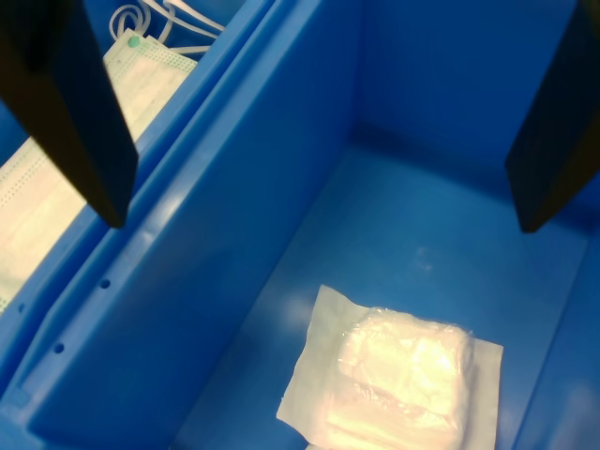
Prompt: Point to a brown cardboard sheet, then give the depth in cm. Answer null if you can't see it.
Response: null

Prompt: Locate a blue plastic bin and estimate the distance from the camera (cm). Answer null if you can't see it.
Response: (282,235), 27.7 centimeters

